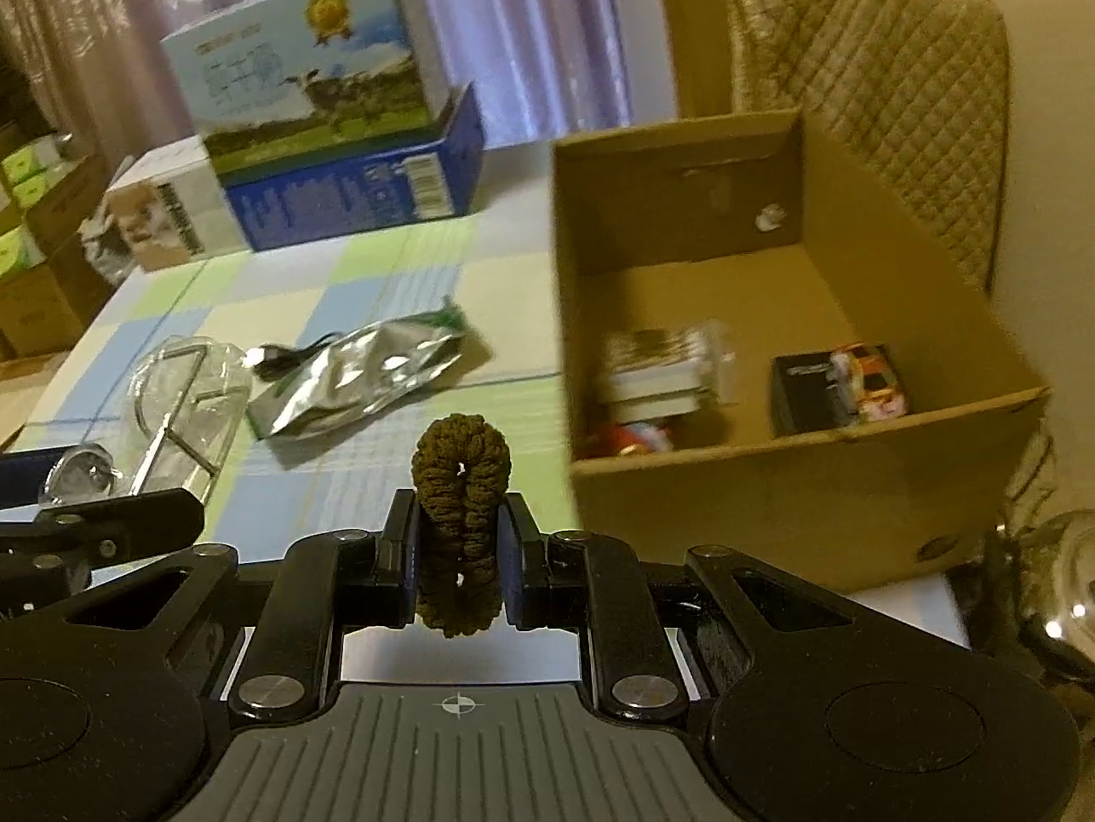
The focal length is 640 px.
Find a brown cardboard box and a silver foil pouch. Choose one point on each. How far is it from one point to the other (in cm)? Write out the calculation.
Brown cardboard box: pixel (660, 240), depth ~ 51.9 cm
Silver foil pouch: pixel (371, 367), depth ~ 48.5 cm
Offset across the image ~ 26.1 cm
Depth offset = 51.9 - 48.5 = 3.4 cm
Distance = sqrt(offset across the image**2 + depth offset**2) = sqrt(26.1**2 + 3.4**2) = 26.3 cm
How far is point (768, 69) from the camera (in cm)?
64.6
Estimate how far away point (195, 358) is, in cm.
20.3
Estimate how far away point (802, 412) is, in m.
0.318
